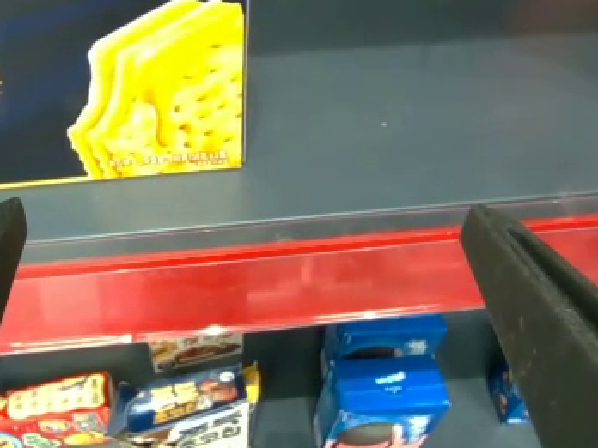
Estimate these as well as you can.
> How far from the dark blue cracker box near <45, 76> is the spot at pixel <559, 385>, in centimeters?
approx. 18.6 cm
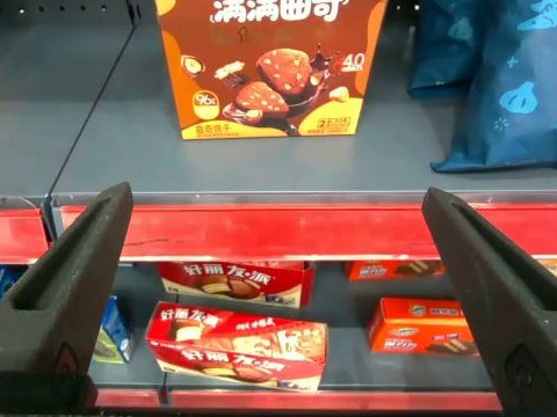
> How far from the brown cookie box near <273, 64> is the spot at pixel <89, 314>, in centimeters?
approx. 20.5 cm
